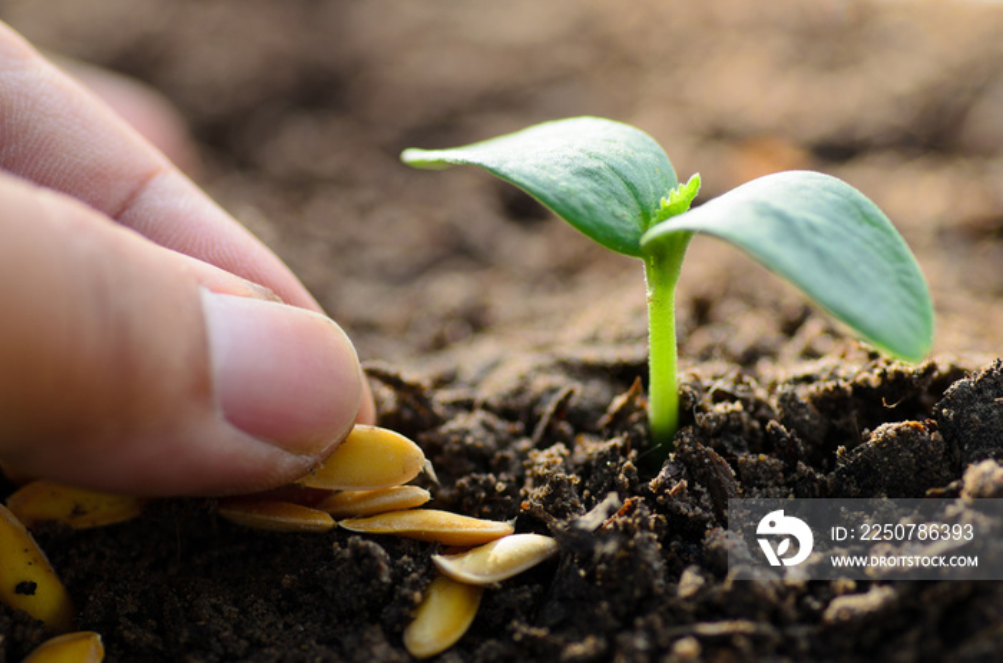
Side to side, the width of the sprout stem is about 0.2 cm.
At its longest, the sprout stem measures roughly 1.5 cm.
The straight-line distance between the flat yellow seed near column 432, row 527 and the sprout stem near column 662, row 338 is 2.0 cm.
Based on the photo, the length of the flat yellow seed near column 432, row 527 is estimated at 1.1 cm.
